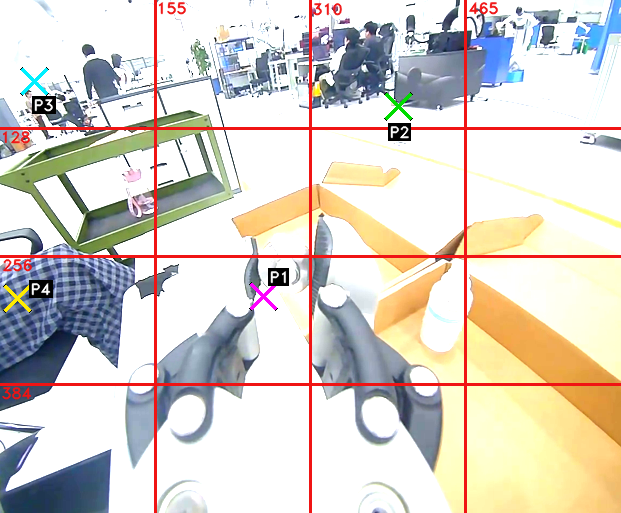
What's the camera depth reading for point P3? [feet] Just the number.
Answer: 13.6
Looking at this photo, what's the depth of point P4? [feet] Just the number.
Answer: 1.6
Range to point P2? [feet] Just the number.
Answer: 12.3
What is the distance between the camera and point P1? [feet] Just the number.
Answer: 1.5
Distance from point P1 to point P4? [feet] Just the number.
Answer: 1.8
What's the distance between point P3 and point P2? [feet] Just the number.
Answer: 22.7
